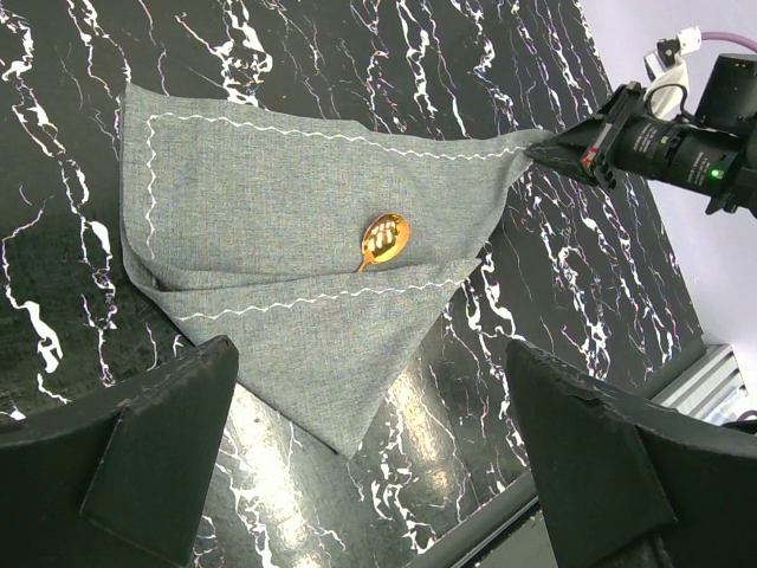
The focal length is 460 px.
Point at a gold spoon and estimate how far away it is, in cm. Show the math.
Pixel: (385, 239)
Endpoints: (371, 224), (389, 260)
Apparent size = √((389 - 371)² + (260 - 224)²) = 40 px
True size ≈ 3.9 cm
Distance = focal length · true size / apparent size = 460 · 3.9 / 40 = 44.9 cm
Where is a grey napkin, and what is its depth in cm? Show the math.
Pixel: (251, 204)
Endpoints: (302, 426), (335, 121)
Apparent size = √((335 - 302)² + (426 - 121)²) = 307 px
True size ≈ 29.8 cm
Distance = focal length · true size / apparent size = 460 · 29.8 / 307 = 44.7 cm
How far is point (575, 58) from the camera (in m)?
0.703
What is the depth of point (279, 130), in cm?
43.8
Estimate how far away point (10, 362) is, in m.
0.313
